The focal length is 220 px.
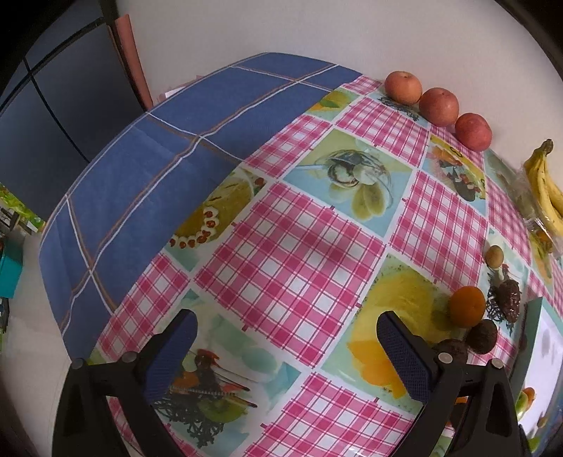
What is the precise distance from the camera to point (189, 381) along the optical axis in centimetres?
13.5

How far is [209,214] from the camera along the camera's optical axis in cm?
19.4

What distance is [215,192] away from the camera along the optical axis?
204mm

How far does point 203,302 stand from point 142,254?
85mm

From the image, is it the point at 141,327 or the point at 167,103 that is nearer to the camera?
the point at 141,327

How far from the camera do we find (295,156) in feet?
0.729

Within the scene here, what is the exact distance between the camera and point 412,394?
6.2 cm

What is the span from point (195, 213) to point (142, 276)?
8.1 cm

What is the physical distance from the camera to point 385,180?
0.209 m

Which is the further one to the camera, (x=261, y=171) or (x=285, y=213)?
(x=261, y=171)

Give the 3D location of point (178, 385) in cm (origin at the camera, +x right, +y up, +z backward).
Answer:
(-8.7, -11.2, -13.3)

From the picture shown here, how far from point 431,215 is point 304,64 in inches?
16.40

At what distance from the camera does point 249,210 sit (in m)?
0.195

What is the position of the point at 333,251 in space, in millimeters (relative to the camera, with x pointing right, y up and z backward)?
(41, -3, -179)

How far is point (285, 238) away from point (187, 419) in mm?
180

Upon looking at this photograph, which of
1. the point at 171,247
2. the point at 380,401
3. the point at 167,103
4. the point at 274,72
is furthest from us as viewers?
the point at 274,72

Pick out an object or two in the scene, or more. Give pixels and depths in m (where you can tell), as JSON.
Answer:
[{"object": "blue cloth", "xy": [158, 169], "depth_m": 0.222}, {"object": "avocado", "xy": [482, 336]}]

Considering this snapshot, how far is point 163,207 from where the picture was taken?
19.9cm
